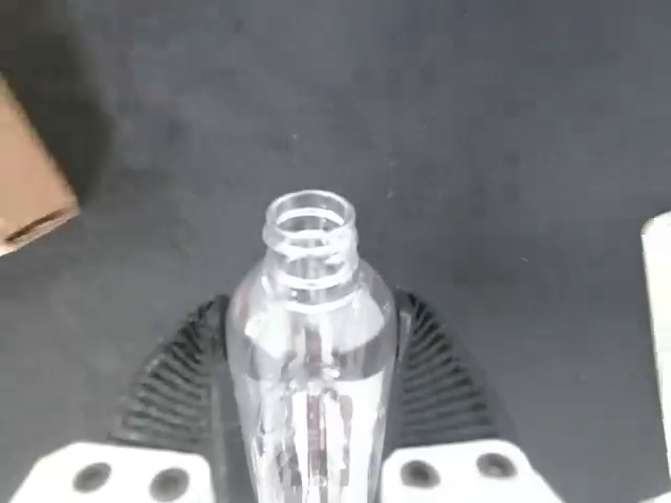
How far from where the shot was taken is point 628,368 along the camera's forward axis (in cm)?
23.8

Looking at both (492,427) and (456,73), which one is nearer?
(492,427)

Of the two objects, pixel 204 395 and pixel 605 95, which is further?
pixel 605 95

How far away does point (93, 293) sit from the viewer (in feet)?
0.730

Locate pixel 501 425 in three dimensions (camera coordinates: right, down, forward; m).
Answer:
(0.031, 0.032, 0.086)

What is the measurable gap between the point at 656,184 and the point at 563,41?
0.249ft

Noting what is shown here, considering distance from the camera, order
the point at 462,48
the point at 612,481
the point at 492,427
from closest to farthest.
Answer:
the point at 492,427
the point at 462,48
the point at 612,481

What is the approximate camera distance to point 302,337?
11.1 cm

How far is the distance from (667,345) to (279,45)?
0.228 m

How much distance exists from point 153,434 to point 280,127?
13.7cm

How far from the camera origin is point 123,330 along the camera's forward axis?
9.07 inches

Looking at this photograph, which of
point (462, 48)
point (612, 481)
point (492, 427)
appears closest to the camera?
point (492, 427)

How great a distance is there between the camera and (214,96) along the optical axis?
189 millimetres

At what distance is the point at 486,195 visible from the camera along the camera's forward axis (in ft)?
0.676

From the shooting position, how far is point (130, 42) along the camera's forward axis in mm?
181

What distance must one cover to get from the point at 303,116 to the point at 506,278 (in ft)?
0.386

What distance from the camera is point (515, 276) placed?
221 millimetres

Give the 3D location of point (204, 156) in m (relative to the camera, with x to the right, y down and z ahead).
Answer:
(-0.052, -0.038, 0.199)

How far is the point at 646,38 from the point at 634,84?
0.017m

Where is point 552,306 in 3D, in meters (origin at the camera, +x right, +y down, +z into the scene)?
(0.105, 0.028, 0.226)

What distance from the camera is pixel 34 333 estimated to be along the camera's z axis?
9.02 inches

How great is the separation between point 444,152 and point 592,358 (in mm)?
130

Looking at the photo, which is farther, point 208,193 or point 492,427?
point 208,193
